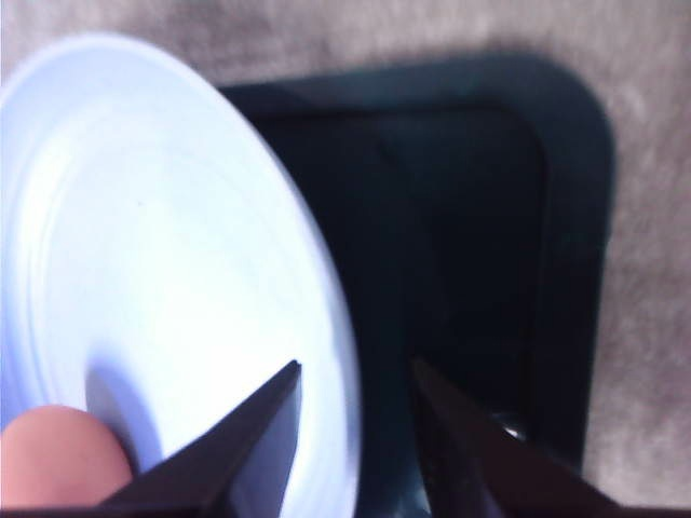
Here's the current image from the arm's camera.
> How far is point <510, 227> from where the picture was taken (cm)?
Looks like 11.0 centimeters.
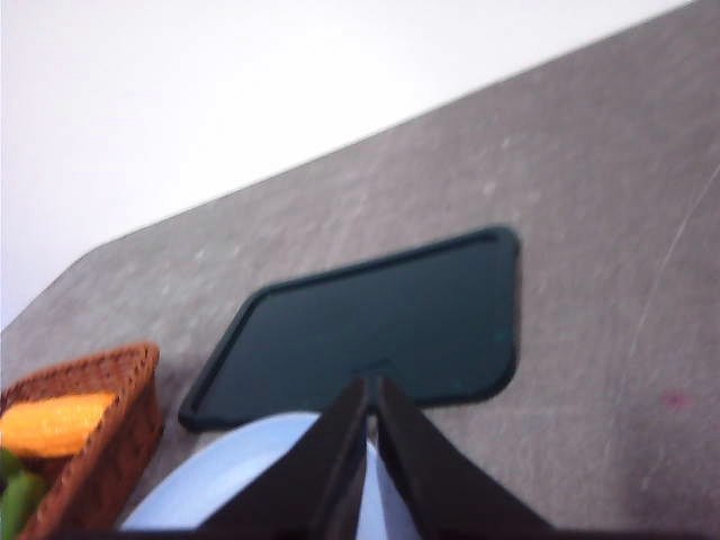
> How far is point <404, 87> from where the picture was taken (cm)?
Looks like 71.0 centimeters.
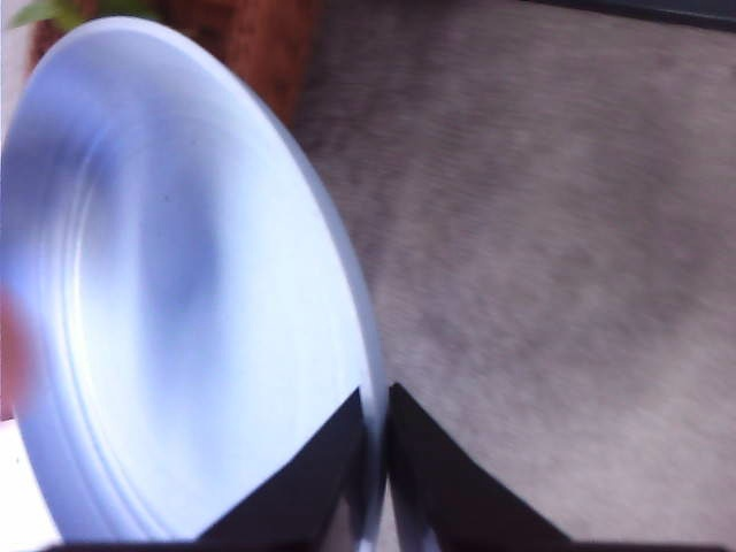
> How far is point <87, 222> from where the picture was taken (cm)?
Looks like 20.4 centimeters.
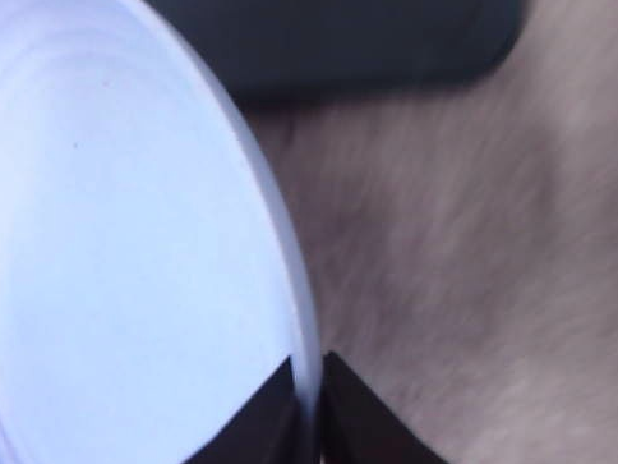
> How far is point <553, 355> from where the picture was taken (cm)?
Looks like 17.8 centimeters.
